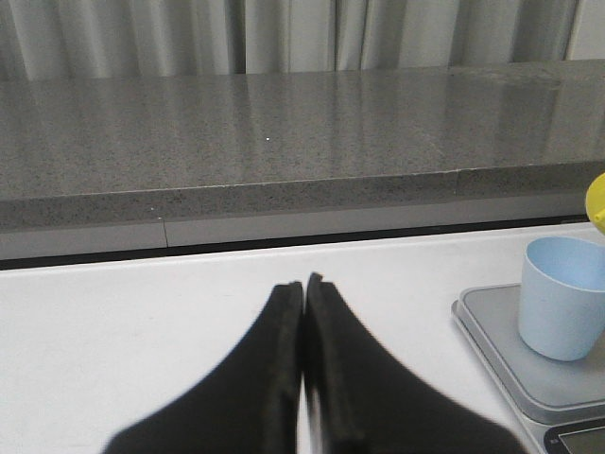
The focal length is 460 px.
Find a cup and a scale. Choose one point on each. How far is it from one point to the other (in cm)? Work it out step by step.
Cup: at (561, 305), depth ~ 35.2 cm
Scale: at (555, 397), depth ~ 35.5 cm
Offset in the image plane ~ 7.1 cm
Depth offset = 35.5 - 35.2 = 0.3 cm
Distance = sqrt(offset in the image plane**2 + depth offset**2) = sqrt(7.1**2 + 0.3**2) = 7.1 cm
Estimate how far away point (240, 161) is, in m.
0.62
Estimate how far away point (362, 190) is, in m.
0.58
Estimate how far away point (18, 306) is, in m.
0.51
